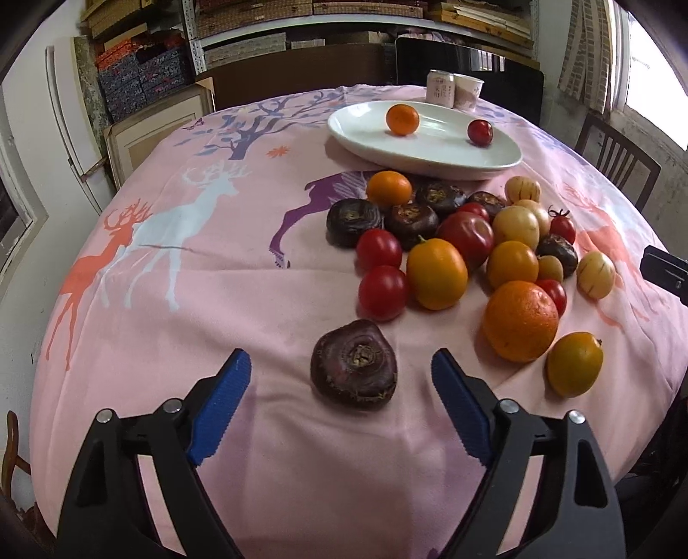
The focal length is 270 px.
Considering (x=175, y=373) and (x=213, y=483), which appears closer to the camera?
(x=213, y=483)

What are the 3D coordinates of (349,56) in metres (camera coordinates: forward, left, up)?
(0.893, -0.043, 1.050)

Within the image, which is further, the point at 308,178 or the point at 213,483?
the point at 308,178

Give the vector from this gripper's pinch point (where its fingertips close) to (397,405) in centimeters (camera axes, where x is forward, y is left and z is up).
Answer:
(-1.2, -2.9, -2.6)

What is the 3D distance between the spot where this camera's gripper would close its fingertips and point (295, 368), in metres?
0.026

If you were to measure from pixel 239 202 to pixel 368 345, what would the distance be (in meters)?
0.198

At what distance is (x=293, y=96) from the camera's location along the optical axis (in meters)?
0.537

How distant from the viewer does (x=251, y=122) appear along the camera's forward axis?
42.2cm

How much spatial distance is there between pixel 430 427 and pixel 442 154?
0.980 ft

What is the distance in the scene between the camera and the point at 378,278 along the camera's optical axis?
0.467ft

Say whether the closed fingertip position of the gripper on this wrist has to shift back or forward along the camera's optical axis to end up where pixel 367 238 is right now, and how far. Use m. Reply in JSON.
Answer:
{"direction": "forward", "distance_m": 0.033}

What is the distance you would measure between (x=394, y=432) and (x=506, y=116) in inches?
26.51

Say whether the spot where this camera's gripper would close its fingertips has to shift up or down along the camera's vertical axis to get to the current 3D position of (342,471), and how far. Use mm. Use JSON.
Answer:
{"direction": "down", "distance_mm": 50}

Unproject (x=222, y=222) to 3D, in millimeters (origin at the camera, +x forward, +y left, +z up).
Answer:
(221, 107, 56)

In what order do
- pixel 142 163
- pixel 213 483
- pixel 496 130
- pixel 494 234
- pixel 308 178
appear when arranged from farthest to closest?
pixel 142 163 → pixel 496 130 → pixel 308 178 → pixel 494 234 → pixel 213 483

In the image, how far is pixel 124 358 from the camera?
131 mm

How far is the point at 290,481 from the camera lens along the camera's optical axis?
9.5cm

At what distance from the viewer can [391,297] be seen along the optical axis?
14.0cm

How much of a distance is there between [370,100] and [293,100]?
18.3cm

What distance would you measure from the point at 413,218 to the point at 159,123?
4.436 ft

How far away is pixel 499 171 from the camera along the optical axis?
8.28 inches

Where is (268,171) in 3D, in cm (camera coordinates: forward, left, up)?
(27.9, 8.2, 12.9)

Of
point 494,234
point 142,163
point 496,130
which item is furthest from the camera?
point 142,163

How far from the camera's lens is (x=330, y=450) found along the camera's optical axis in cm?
10.4

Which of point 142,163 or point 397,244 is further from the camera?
point 142,163

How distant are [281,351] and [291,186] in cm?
17.8

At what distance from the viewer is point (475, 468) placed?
0.086 metres
